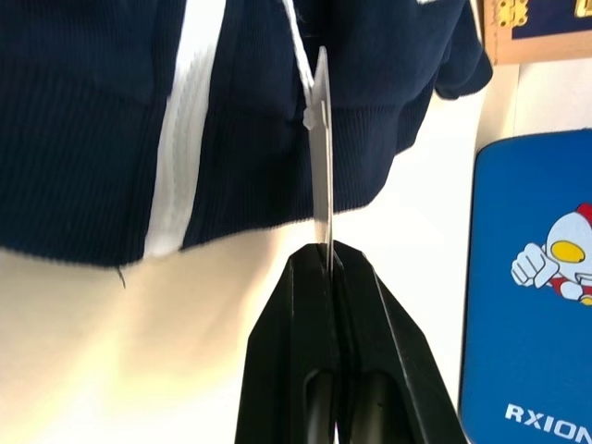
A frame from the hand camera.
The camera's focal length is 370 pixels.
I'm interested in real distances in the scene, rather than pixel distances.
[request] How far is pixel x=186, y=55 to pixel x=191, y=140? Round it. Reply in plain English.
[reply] Pixel x=186, y=55 and pixel x=191, y=140 sit about 2 centimeters from each other.
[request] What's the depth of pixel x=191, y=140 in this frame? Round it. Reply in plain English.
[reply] From the lens, pixel x=191, y=140 is about 9 centimeters away.
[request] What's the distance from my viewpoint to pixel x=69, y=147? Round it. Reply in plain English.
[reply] The photo places pixel x=69, y=147 at a depth of 7 centimeters.
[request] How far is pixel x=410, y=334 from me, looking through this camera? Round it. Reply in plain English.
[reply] Pixel x=410, y=334 lies at roughly 6 centimeters from the camera.
